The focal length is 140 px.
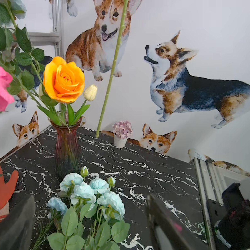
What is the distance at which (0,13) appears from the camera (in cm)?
25.5

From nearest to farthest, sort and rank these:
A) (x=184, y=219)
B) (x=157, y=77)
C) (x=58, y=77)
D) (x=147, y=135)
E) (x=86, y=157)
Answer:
(x=58, y=77)
(x=184, y=219)
(x=86, y=157)
(x=157, y=77)
(x=147, y=135)

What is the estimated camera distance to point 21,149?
1.725 feet

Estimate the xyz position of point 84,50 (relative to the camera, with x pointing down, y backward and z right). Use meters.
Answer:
(-0.339, -0.644, -0.196)

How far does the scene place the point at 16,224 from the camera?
5.8 cm

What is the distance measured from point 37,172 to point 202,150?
688 mm

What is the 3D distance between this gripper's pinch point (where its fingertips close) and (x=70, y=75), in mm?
200

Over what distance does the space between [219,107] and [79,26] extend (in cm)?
65.5

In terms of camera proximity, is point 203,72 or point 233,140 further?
point 233,140

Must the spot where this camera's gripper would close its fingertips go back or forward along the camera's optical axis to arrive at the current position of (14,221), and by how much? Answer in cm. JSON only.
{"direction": "back", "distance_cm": 3.5}

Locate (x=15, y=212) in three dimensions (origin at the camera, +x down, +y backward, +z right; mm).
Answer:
(43, -63, -57)

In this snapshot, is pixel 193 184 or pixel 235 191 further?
pixel 193 184

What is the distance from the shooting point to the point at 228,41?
527 millimetres

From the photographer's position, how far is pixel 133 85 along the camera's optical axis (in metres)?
0.659

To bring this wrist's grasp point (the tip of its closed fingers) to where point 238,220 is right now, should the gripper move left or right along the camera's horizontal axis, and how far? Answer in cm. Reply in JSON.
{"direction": "right", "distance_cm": 27.1}

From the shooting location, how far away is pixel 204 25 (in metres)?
0.521

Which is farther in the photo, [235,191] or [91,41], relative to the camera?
[91,41]

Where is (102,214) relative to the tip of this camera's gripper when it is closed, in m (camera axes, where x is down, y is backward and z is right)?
(0.182, -0.294, -0.041)

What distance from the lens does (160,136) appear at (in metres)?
0.732

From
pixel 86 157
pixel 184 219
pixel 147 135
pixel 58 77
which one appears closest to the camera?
pixel 58 77

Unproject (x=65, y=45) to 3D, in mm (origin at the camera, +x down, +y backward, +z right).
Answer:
(-382, -652, -298)

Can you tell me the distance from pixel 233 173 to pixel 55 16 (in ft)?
3.259

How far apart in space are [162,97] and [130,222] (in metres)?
0.458

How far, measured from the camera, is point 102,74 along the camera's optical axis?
0.671 metres

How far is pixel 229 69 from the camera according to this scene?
1.828ft

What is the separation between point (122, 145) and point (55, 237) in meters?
0.433

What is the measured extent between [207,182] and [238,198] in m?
0.229
